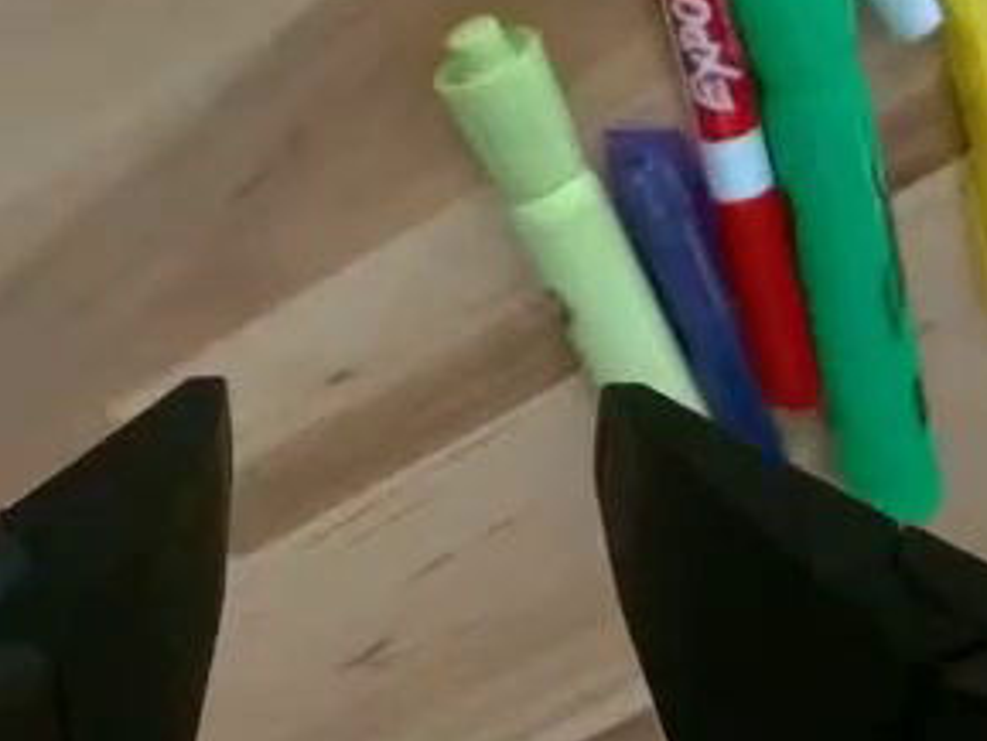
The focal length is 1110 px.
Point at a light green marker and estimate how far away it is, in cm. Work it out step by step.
Location: (496, 80)
Edge pixels: (524, 242), (608, 203)
Size in pixels = √((608 − 524)² + (242 − 203)²) = 93 px
Physical size ≈ 1.6 cm
Distance from the camera = focal length × physical size ÷ size in pixels = 1110 × 1.6 ÷ 93 = 19.1 cm
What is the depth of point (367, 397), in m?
0.216
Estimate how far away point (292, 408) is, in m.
0.216
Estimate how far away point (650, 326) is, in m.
0.198
